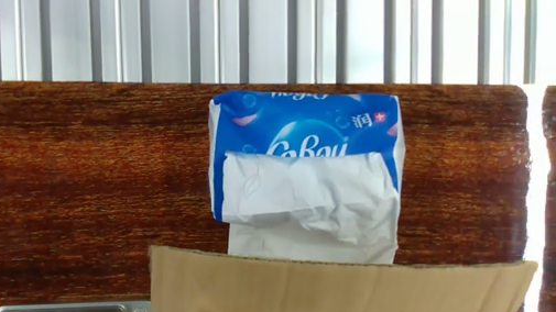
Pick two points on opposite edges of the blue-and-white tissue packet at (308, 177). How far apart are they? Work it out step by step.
Real span ≈ 14.4 cm
Opposite edges: (210, 175), (401, 179)
Span in pixels = √((401 - 210)² + (179 - 175)²) = 191 px
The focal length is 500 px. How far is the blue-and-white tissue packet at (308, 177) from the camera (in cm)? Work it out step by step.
Distance from the camera = focal length × real span / span in pixels = 500 × 14.4 / 191 = 37.7 cm
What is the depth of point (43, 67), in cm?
40.8
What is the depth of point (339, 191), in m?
0.37
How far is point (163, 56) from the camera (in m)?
0.41
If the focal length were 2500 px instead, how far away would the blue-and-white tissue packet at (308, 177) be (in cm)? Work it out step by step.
Distance from the camera = focal length × real span / span in pixels = 2500 × 14.4 / 191 = 188.5 cm
